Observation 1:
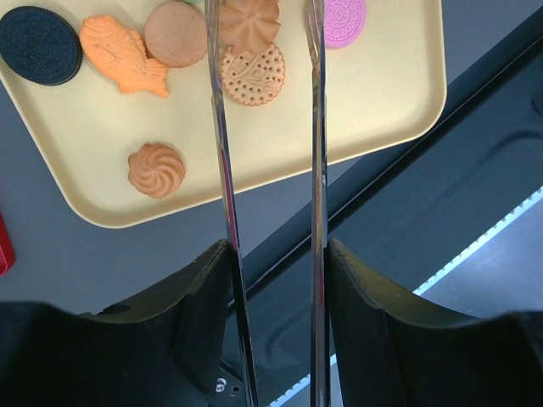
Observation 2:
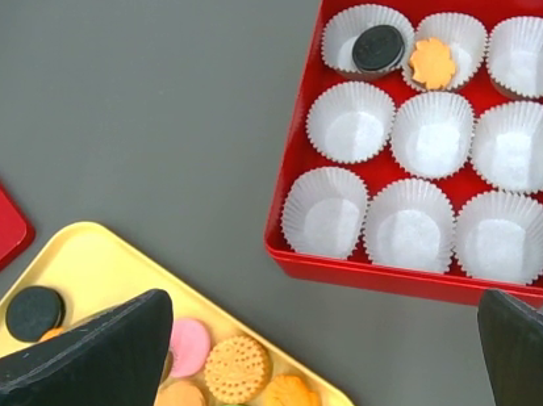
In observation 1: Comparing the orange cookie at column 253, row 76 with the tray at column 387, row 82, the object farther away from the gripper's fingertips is the tray.
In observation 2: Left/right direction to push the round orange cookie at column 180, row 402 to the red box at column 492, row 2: right.
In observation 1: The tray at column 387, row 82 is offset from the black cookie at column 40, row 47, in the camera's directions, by 240 millimeters right, 1 millimeter down and 59 millimeters forward.
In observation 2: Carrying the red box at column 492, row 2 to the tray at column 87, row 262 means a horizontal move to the left in the frame.
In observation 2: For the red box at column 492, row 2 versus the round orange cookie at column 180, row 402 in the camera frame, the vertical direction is up.
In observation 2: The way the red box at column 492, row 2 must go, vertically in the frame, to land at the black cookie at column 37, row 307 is down.
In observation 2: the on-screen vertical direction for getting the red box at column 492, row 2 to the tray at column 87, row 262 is down
